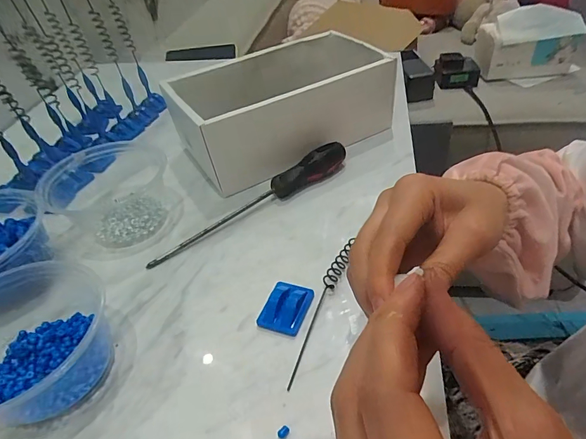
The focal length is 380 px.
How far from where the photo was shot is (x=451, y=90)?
0.72 metres

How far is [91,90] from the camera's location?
0.59m

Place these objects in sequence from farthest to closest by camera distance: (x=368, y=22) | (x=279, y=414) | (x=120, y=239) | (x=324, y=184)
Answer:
(x=368, y=22)
(x=324, y=184)
(x=120, y=239)
(x=279, y=414)

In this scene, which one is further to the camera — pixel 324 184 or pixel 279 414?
pixel 324 184

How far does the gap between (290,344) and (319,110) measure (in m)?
0.26

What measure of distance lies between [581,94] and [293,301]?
699mm

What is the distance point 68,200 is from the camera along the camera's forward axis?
44.6 centimetres

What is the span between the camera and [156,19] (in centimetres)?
103.3

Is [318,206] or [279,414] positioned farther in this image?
[318,206]

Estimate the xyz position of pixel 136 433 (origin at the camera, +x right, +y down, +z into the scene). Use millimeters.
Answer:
(-103, 143, 248)

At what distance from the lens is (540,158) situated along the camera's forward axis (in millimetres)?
330

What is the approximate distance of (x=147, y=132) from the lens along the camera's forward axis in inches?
21.49

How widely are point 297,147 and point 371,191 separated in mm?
100

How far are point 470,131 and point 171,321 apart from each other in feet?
1.94

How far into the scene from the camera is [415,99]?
27.52 inches

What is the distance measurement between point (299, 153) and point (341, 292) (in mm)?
192

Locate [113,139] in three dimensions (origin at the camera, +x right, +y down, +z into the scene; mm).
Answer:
(-233, -102, 526)

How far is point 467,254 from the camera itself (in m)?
0.20

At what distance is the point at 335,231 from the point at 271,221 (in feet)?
0.22

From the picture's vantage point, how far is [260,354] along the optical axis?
0.28 meters

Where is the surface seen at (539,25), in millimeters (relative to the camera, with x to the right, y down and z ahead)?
(451, -351, 680)

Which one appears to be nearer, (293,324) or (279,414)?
(279,414)

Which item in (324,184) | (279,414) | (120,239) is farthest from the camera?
(324,184)
